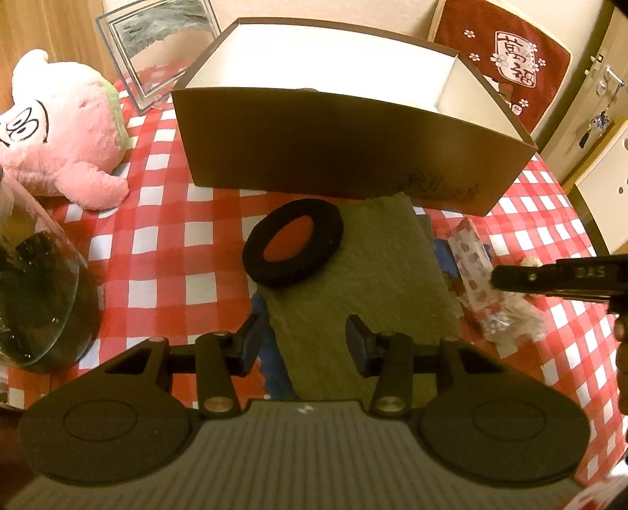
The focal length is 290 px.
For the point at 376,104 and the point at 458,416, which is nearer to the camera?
the point at 458,416

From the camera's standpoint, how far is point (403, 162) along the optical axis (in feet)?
0.835

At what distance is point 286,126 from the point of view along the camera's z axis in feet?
0.750

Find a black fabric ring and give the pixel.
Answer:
(292, 246)

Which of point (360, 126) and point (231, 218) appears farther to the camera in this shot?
point (231, 218)

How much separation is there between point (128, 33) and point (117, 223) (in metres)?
0.290

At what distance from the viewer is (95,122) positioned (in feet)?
0.705

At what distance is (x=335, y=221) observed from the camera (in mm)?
236

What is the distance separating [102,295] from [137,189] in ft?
0.418

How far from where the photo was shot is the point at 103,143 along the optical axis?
23.4cm

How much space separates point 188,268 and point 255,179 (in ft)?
0.361

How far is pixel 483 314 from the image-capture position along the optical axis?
0.221 metres

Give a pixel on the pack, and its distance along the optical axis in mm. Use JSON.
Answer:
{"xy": [476, 270], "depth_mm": 221}

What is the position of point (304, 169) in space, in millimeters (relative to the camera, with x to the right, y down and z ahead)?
(-1, -77, 272)

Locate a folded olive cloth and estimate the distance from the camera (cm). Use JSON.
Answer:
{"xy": [361, 283], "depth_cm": 21.8}

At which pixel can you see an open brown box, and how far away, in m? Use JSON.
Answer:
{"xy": [345, 144], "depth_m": 0.243}

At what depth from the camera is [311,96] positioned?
202 mm

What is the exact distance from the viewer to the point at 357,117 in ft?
0.710

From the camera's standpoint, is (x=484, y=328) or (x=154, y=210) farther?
(x=154, y=210)

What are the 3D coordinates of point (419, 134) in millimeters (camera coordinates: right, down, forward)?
(97, -99, 223)

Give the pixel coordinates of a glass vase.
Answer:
(35, 290)

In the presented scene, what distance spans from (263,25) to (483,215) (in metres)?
0.401

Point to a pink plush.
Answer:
[59,130]
